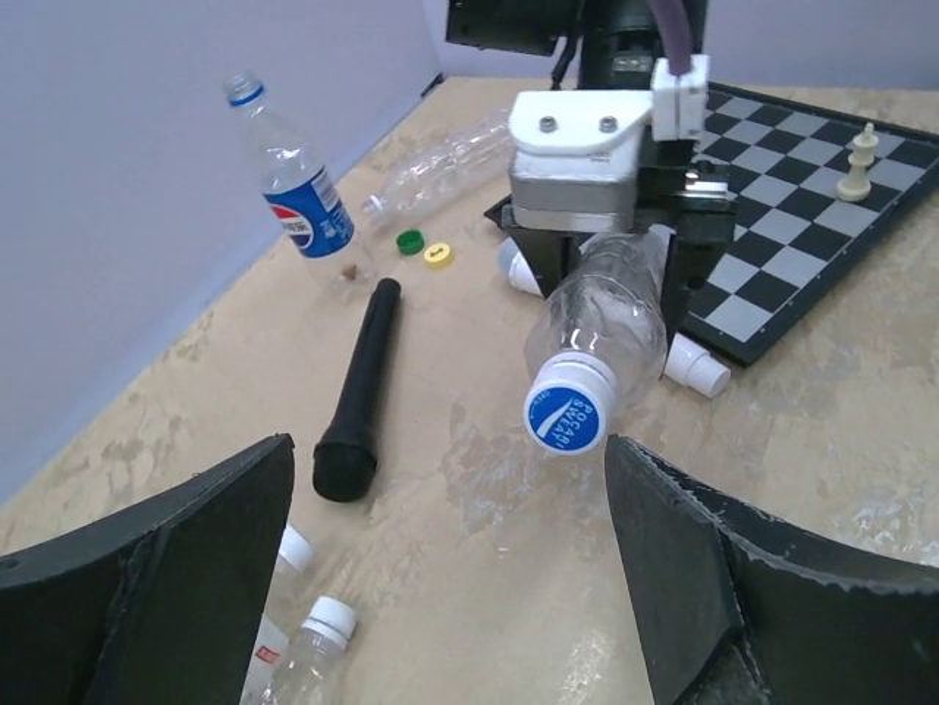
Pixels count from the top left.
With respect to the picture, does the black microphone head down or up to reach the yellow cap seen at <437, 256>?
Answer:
up
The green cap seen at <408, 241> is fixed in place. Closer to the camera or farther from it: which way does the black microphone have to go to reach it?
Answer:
farther
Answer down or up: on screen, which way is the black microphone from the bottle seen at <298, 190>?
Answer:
down
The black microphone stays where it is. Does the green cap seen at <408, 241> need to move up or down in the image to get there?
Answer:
down
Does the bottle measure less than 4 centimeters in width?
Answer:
no
